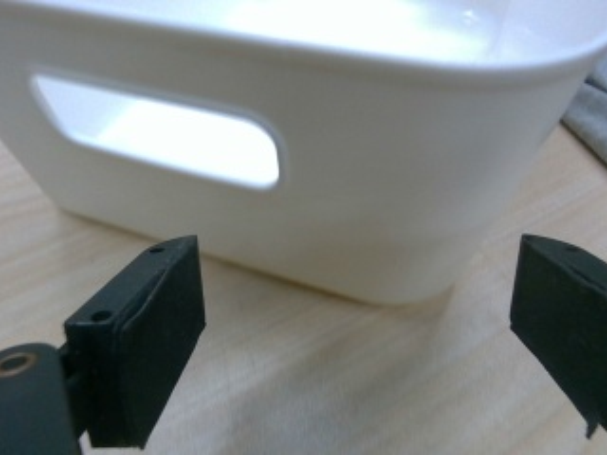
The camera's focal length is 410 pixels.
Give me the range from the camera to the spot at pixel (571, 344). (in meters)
0.074
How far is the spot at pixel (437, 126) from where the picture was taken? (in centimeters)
8.1
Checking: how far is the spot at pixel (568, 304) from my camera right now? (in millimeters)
75
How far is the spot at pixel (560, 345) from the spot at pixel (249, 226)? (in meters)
0.091
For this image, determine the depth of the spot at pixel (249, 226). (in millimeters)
134
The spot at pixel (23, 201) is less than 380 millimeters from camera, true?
yes
